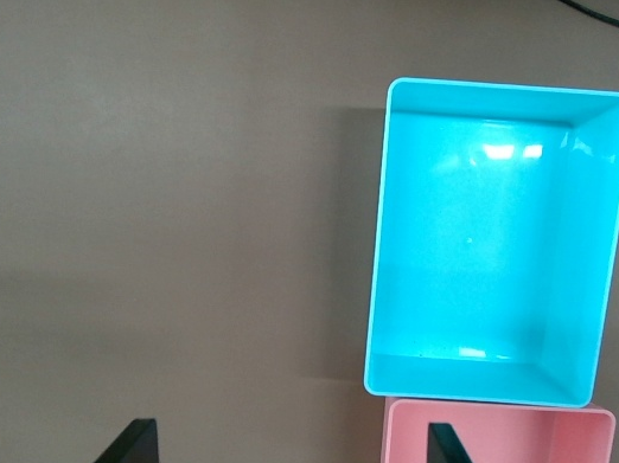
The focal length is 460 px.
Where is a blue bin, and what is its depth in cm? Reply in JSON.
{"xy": [502, 195], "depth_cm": 55.2}
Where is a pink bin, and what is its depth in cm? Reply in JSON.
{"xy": [554, 450], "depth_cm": 58.8}
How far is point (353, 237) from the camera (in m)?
0.562
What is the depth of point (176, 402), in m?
0.596
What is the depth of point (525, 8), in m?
0.521
